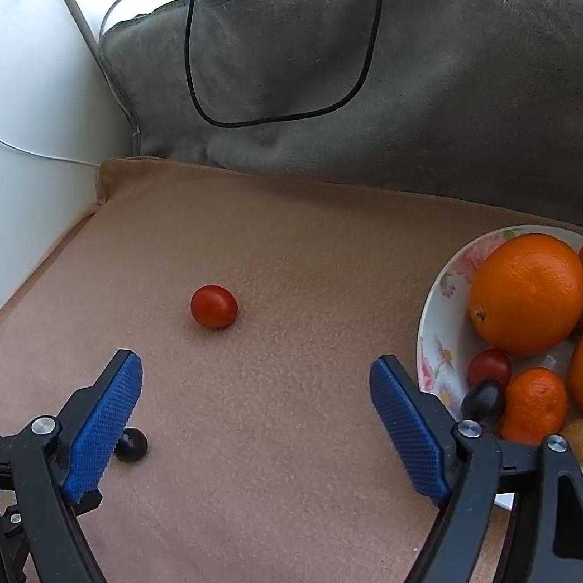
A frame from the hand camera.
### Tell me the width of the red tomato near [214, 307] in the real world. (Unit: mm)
I'd say 34 mm.

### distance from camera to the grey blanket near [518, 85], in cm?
12.9 cm, roughly.

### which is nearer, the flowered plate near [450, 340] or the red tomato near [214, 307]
That would be the flowered plate.

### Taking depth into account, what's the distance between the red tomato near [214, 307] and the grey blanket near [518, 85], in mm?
Estimated: 239 mm.

